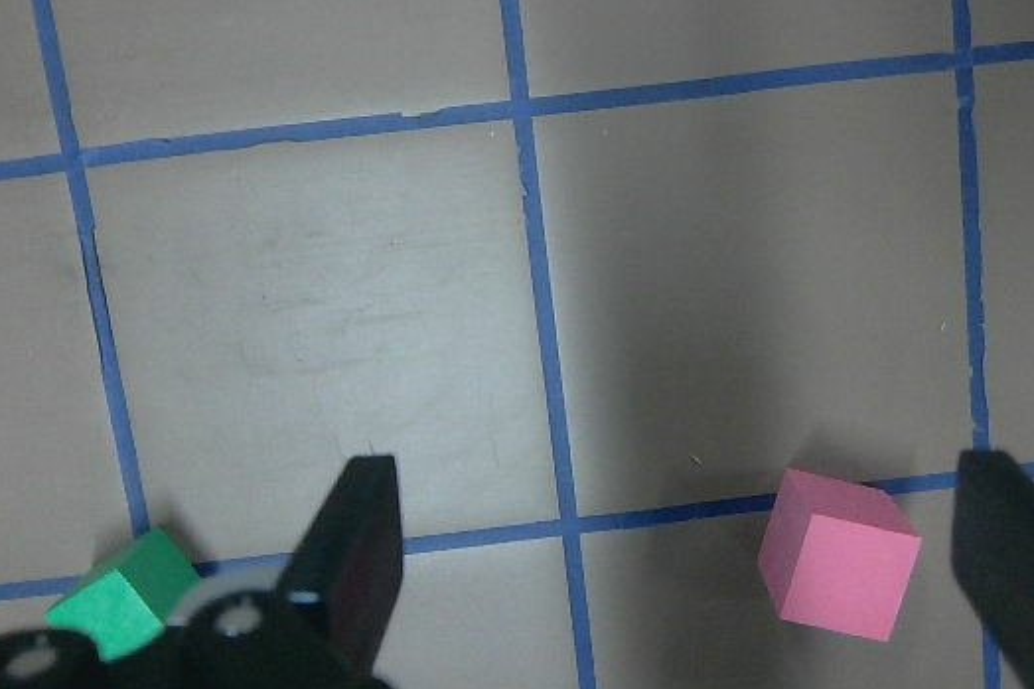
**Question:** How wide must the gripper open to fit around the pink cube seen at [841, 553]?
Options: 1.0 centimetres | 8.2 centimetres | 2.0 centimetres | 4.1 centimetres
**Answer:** 8.2 centimetres

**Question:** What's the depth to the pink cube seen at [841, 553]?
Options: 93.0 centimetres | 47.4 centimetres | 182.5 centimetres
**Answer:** 47.4 centimetres

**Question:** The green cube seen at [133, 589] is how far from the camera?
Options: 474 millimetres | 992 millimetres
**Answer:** 474 millimetres

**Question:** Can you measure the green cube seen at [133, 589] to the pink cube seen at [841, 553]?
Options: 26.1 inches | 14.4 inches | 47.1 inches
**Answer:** 14.4 inches

